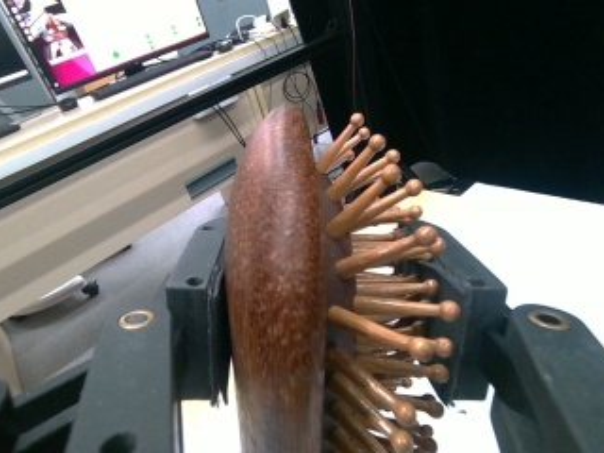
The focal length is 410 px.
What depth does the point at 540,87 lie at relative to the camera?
113.0 centimetres

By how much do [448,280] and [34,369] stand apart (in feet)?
5.64

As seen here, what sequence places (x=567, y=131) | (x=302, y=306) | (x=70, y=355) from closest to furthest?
1. (x=302, y=306)
2. (x=567, y=131)
3. (x=70, y=355)

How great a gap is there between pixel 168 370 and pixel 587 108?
4.262ft

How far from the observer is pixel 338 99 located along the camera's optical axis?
1.30m

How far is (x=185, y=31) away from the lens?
1.50m

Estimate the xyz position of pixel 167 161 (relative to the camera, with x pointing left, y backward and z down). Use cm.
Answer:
(43.7, -129.6, -21.0)

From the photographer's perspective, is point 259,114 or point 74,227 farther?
point 259,114

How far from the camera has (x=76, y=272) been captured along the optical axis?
1209 mm

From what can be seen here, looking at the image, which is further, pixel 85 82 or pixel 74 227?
pixel 85 82

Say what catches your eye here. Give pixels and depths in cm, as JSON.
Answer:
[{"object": "wooden hairbrush", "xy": [282, 284], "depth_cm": 6.6}]

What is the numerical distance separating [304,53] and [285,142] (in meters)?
1.19

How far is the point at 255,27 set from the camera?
1548 millimetres

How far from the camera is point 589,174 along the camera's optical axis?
1165 mm

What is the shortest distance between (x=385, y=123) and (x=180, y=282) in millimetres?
1377

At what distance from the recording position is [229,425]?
304 millimetres

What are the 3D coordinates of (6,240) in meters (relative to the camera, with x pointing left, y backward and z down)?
(0.804, -1.058, 0.038)

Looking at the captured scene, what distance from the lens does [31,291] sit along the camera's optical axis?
44.79 inches
